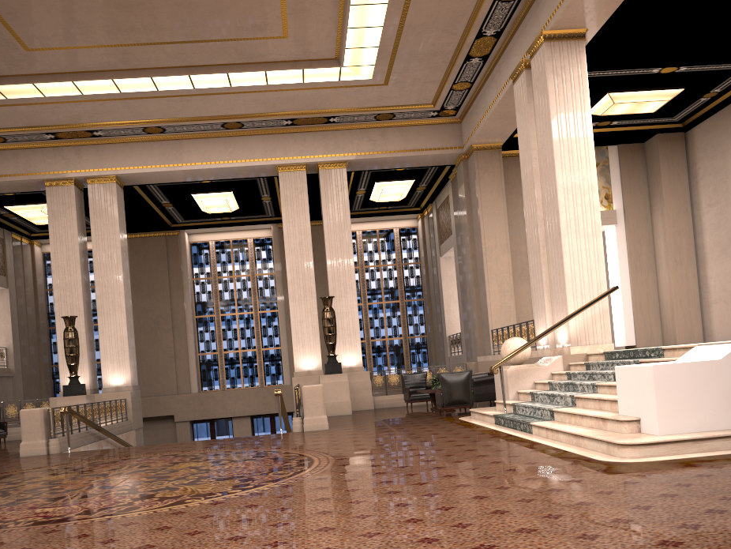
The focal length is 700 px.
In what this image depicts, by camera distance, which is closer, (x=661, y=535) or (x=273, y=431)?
(x=661, y=535)

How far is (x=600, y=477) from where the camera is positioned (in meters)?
5.33

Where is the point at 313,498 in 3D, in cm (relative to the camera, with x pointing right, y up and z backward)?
(-42, -179, -543)

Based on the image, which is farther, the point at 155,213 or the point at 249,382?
the point at 249,382

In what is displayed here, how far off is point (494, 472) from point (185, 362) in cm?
1932

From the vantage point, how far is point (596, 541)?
11.5ft

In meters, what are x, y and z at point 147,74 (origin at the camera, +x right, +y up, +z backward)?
(-4.45, 4.03, -14.66)

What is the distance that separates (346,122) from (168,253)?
370 inches

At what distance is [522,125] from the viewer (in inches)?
528

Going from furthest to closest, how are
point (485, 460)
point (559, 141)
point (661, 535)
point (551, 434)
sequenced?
point (559, 141)
point (551, 434)
point (485, 460)
point (661, 535)

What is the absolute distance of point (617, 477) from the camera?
17.3 feet

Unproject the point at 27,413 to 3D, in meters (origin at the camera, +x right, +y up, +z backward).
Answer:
(-5.82, -2.38, -11.70)

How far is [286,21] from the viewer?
43.6 ft

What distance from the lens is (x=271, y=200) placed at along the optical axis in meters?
22.0

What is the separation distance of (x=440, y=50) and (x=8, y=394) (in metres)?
16.1

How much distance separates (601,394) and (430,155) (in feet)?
35.8

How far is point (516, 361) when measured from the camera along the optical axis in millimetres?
11577

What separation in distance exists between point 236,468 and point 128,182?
40.9 ft

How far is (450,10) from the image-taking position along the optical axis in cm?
1319

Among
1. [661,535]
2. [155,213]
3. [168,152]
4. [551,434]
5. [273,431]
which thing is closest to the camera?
[661,535]

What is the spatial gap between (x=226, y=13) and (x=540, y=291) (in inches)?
294

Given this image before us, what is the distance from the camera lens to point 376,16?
13139 millimetres

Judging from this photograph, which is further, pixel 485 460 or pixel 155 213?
pixel 155 213
